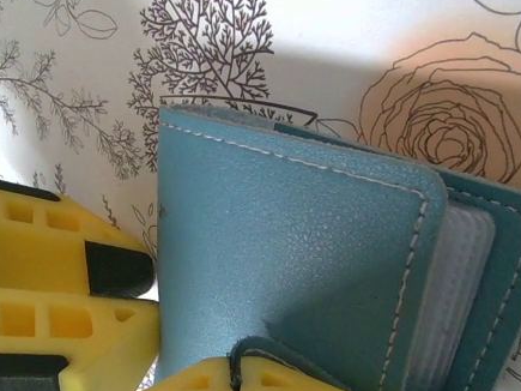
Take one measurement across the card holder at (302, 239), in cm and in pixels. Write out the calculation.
True span ≈ 7.6 cm
Opposite edges: (159, 234), (519, 326)
Apparent span = √((519 - 159)² + (326 - 234)²) = 372 px
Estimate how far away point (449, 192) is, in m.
0.08
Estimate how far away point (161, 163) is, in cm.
10.8
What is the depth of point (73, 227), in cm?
14.7
